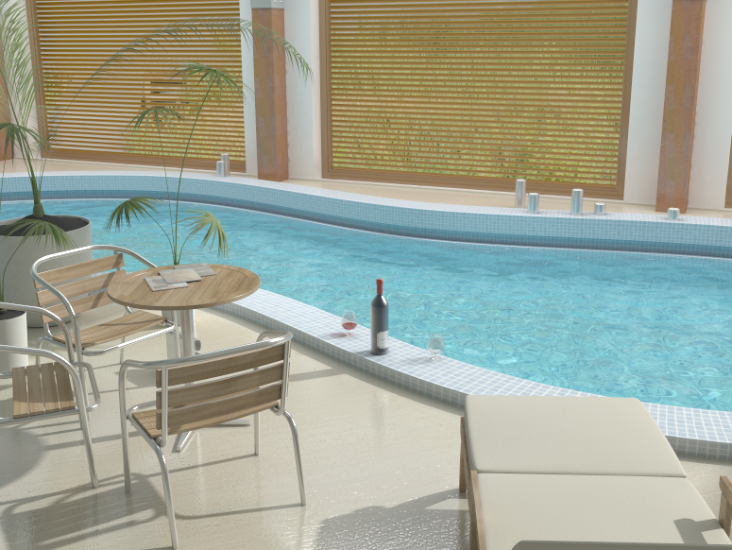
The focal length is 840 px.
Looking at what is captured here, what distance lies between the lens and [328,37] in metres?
10.7

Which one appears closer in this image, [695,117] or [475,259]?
[475,259]

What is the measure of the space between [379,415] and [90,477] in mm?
1389

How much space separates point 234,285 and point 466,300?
10.8 feet

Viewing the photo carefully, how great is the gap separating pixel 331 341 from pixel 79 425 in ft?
4.99

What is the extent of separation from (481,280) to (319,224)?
280 cm

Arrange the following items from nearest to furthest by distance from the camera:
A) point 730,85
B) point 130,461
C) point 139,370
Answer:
point 130,461 → point 139,370 → point 730,85

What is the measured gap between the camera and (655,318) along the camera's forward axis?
640 centimetres

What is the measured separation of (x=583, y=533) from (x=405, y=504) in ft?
3.62

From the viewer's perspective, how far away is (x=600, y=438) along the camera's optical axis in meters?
2.99

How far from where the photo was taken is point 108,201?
11.1 metres

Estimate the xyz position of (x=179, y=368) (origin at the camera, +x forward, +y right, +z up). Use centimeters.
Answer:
(306, -68, -34)

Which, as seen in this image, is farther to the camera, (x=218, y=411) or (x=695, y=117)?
(x=695, y=117)

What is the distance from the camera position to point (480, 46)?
1015cm

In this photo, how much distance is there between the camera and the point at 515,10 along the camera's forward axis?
9869mm

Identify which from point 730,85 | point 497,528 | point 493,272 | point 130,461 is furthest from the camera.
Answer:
point 730,85

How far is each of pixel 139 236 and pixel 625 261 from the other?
509cm

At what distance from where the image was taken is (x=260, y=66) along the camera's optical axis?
1061 centimetres

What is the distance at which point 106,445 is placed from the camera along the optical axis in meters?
3.92

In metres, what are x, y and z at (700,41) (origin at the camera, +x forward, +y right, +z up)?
(8.41, 3.39, 2.37)

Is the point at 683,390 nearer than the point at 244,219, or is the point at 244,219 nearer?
the point at 683,390

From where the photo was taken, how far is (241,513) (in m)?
3.36

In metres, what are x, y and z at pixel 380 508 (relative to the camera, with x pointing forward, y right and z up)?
(3.39, 0.06, -0.94)
